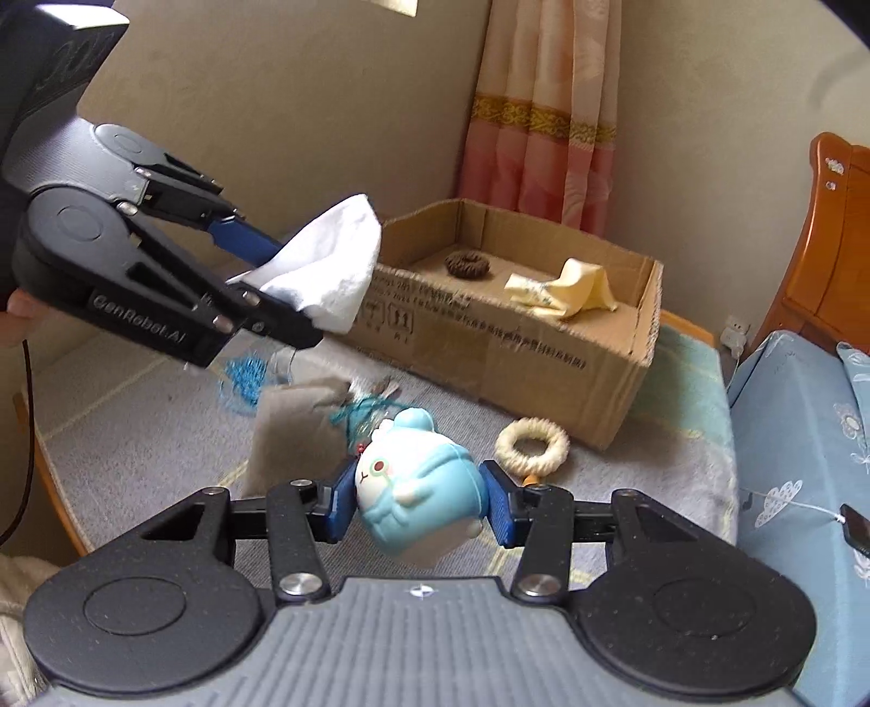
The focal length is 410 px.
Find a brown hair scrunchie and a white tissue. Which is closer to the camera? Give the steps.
Brown hair scrunchie: pixel (463, 264), depth ≈ 41.3 cm
White tissue: pixel (321, 273), depth ≈ 16.1 cm
Depths: 16.1 < 41.3
Answer: white tissue
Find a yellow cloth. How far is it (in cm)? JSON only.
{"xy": [581, 285], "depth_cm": 36.5}
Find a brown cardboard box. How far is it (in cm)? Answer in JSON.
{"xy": [578, 371], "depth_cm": 23.1}
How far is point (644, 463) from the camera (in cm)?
25.1
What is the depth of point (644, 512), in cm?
8.1
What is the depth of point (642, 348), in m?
0.253
